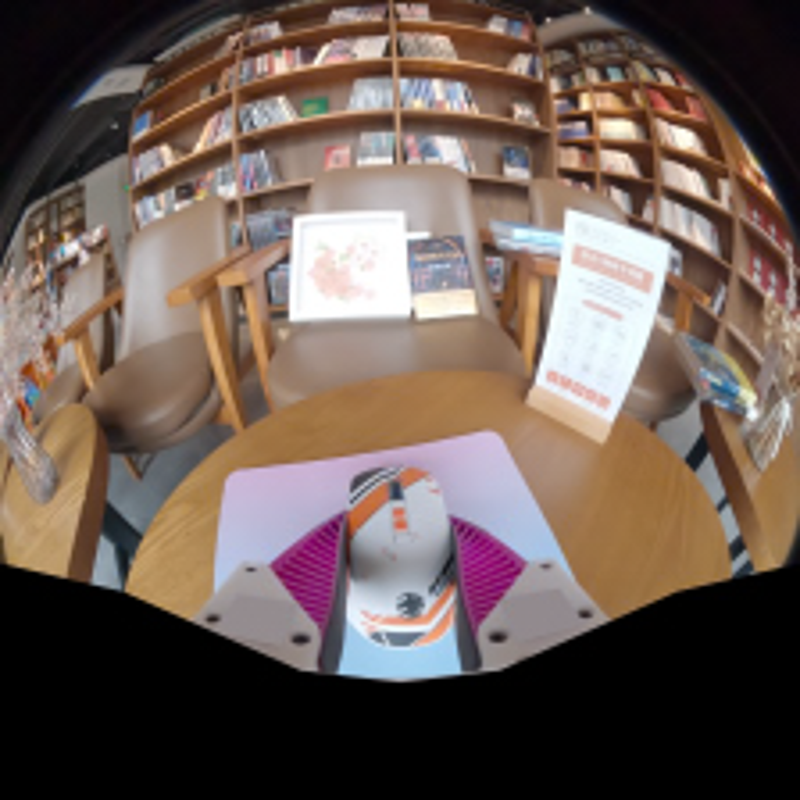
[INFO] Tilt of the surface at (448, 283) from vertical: 36 deg
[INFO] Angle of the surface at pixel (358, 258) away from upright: 30 deg
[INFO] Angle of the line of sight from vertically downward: 50 deg
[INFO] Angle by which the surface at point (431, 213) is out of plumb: 27 deg
